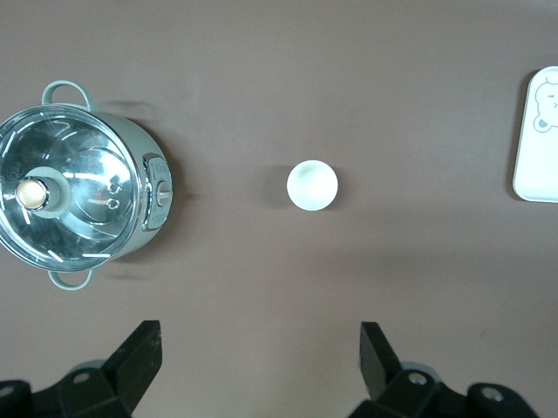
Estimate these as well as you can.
Prompt: So how far away from us is the surface at x=44, y=92 in this picture?
Response: 47.9cm.

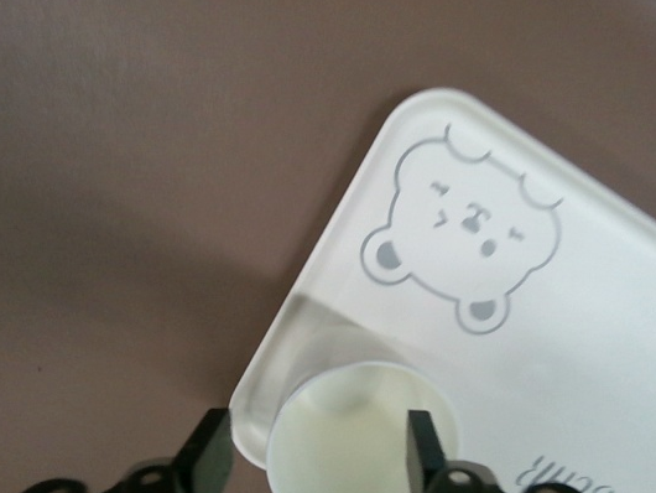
Prompt: So how far away from us is the surface at x=466, y=17 in this picture?
Response: 24.5cm.

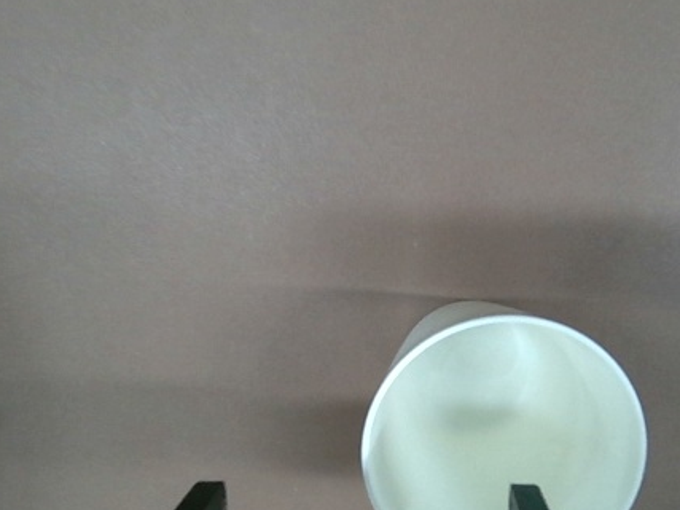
Prompt: So how far away from us is the surface at x=185, y=74 in this picture?
Response: 23.8cm.

